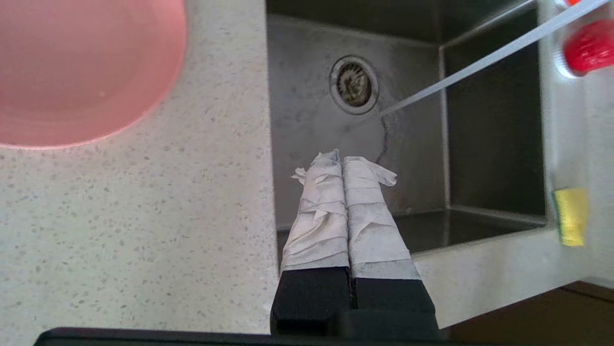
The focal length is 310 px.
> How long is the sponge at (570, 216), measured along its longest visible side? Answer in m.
About 0.096 metres.
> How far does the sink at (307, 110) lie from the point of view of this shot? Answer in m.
About 0.576 metres.
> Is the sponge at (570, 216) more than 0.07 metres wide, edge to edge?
No.
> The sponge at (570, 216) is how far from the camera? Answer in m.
About 0.513 metres.
